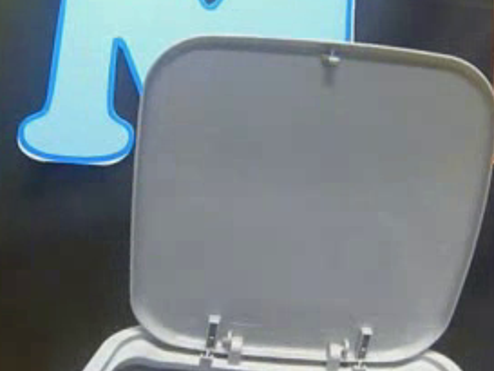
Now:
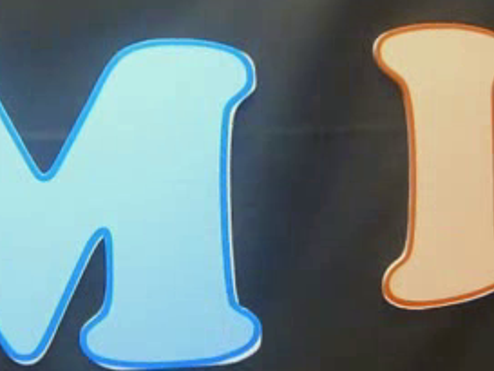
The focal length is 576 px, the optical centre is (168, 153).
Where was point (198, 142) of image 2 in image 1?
out of view
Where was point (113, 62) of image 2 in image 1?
out of view
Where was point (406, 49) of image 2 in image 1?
out of view
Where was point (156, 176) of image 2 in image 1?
[297, 17]
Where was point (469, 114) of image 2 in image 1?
out of view
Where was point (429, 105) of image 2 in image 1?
out of view
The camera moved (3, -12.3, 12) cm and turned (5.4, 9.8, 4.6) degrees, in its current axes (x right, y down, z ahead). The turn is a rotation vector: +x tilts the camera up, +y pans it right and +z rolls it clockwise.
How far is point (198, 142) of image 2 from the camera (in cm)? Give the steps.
In image 1: out of view, so can't triangulate
Depth by eye ≈ 44.5 cm
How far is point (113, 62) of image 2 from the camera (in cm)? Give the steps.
In image 1: out of view, so can't triangulate
Depth by eye ≈ 44.4 cm
